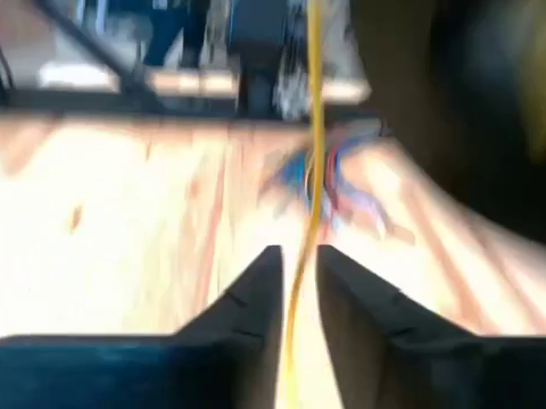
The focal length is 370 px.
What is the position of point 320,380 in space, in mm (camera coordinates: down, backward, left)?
(113, -239, -30)

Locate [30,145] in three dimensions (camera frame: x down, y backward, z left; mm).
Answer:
(-69, -425, 285)

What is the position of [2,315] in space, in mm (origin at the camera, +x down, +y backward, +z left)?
(78, -254, 189)

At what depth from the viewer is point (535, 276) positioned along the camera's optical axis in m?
0.329

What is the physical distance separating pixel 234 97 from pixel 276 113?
0.232 ft

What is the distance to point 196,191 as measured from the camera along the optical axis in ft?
1.261

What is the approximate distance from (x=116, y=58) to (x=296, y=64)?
22.8cm

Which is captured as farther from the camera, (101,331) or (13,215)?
(13,215)

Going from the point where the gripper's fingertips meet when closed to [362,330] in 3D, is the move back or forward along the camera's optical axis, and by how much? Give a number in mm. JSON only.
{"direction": "back", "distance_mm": 39}

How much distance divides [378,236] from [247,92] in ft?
0.871

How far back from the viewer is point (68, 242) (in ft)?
1.025

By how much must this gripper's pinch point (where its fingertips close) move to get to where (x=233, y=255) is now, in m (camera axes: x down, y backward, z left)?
(0.026, -0.209, 0.042)

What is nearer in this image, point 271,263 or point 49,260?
point 271,263

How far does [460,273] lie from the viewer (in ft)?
1.067

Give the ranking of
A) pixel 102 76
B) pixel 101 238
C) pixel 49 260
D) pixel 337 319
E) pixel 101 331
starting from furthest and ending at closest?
pixel 102 76, pixel 101 238, pixel 49 260, pixel 101 331, pixel 337 319

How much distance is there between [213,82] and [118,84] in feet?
0.556

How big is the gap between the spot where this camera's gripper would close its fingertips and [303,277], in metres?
0.200

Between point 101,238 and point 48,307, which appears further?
point 101,238

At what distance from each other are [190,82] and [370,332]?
23.28 inches

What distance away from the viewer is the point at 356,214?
37.4 centimetres

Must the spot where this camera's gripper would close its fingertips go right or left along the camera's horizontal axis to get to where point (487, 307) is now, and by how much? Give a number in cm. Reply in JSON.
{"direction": "right", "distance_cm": 16.3}

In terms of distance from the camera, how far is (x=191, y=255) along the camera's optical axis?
1.031ft

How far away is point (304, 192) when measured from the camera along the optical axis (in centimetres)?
38.8

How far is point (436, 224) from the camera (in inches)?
14.79

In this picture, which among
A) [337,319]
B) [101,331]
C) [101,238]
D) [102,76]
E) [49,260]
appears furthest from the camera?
[102,76]

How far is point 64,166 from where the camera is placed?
39.9 cm

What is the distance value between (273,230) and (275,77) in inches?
9.24
